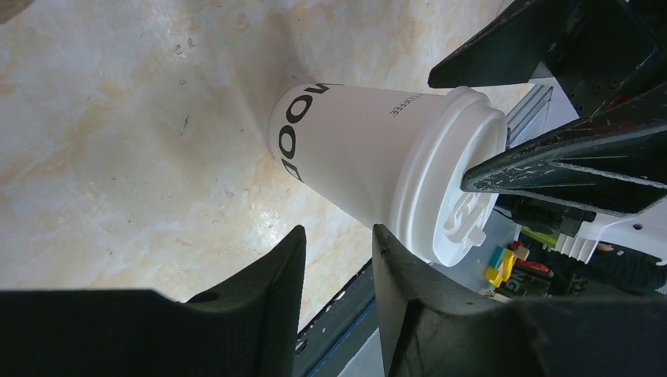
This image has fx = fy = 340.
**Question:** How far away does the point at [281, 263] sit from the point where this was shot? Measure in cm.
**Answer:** 9.8 cm

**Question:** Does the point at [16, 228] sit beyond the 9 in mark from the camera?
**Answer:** no

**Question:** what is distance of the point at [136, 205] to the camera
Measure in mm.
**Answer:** 173 mm

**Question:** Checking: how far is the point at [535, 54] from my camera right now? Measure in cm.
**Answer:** 18.7 cm

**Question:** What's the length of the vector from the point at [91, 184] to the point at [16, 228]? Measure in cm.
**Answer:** 3.2 cm

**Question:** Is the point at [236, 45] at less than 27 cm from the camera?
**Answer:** yes

